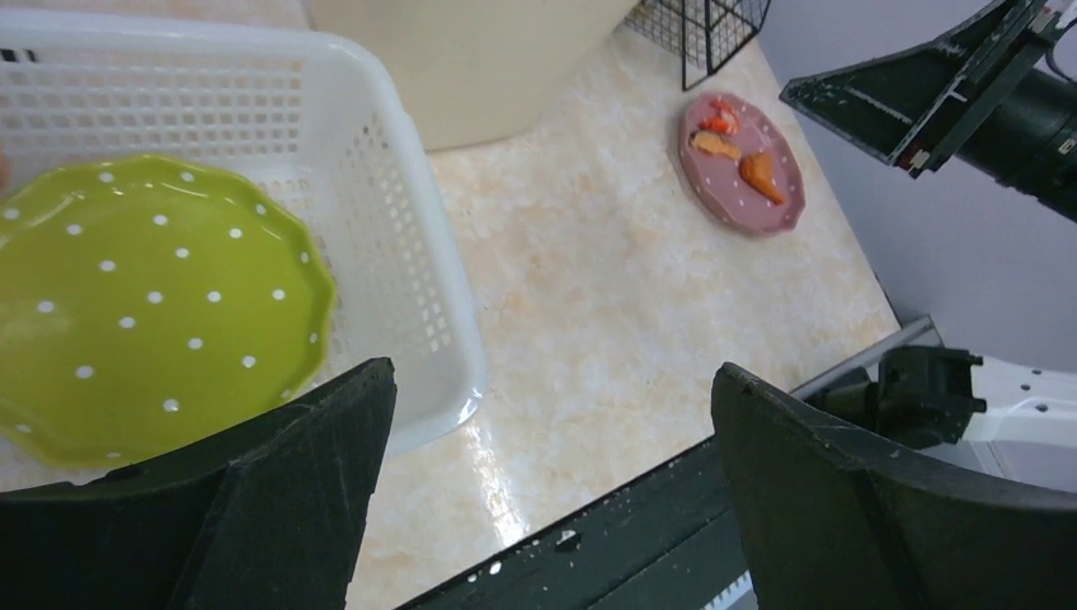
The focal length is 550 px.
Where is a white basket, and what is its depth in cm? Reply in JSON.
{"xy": [263, 102], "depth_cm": 35.7}
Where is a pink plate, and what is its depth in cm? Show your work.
Position in the image: (734, 202)
Endpoints: (698, 98), (781, 231)
Size in pixels = √((781 − 698)² + (231 − 98)²) = 157 px
Physical size ≈ 19.2 cm
Depth = focal length × physical size / size in pixels = 550 × 19.2 / 157 = 67.3 cm
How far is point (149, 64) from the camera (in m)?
0.305
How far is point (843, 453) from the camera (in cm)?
8.6
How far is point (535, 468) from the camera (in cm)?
43.2
